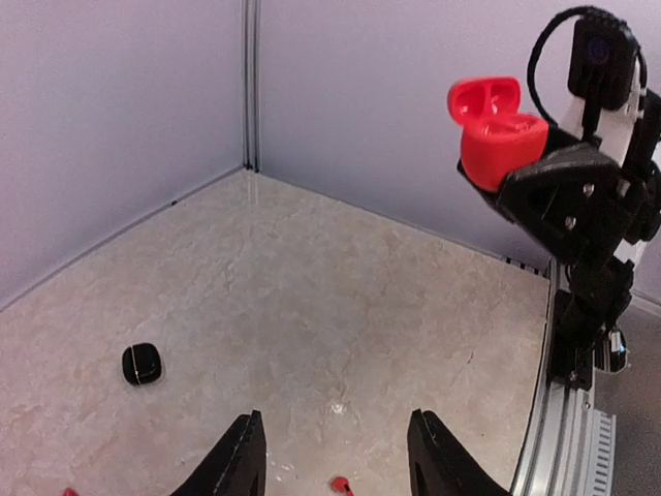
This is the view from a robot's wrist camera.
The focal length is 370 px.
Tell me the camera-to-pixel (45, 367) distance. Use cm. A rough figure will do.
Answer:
35
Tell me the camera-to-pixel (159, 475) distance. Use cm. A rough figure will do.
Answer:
28
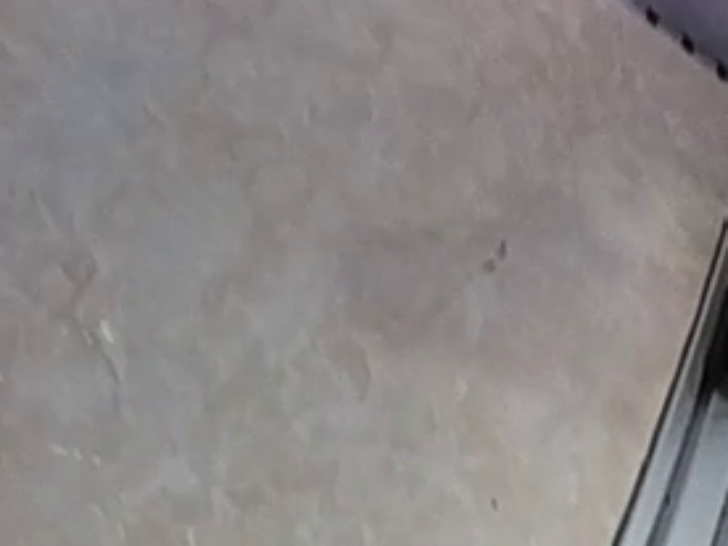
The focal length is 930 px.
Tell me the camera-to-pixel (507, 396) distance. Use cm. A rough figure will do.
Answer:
36
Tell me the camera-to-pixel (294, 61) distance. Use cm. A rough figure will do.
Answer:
41
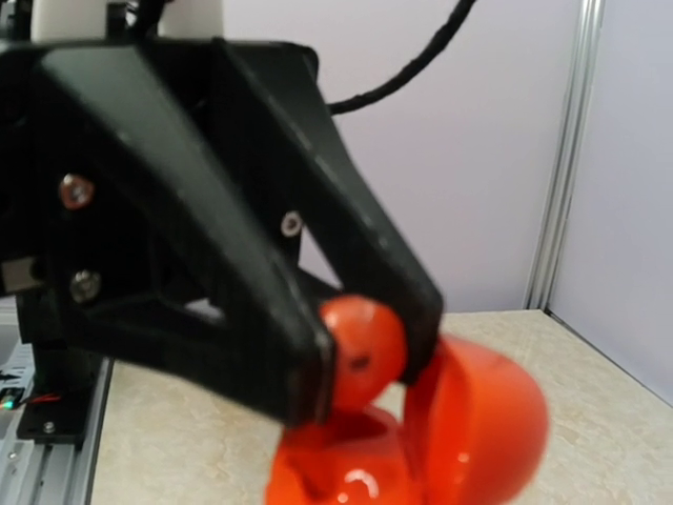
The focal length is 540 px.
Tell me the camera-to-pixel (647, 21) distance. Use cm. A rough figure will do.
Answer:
71
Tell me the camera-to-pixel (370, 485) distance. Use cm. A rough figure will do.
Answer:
8
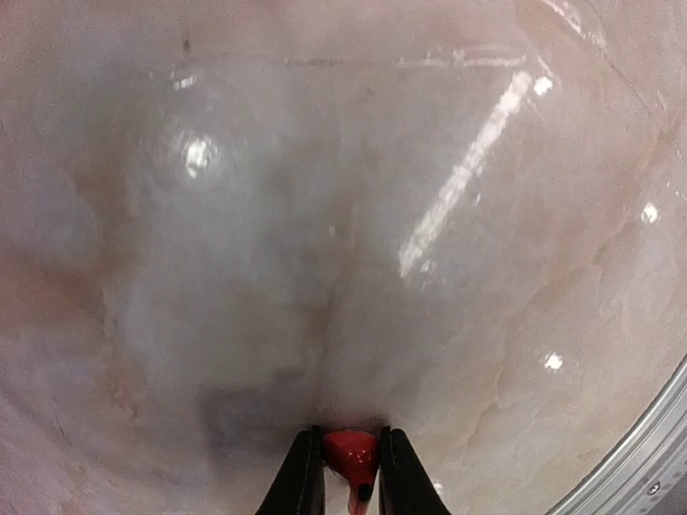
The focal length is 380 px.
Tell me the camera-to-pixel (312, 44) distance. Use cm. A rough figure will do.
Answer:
6
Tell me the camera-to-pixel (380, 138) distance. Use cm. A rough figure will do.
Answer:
7
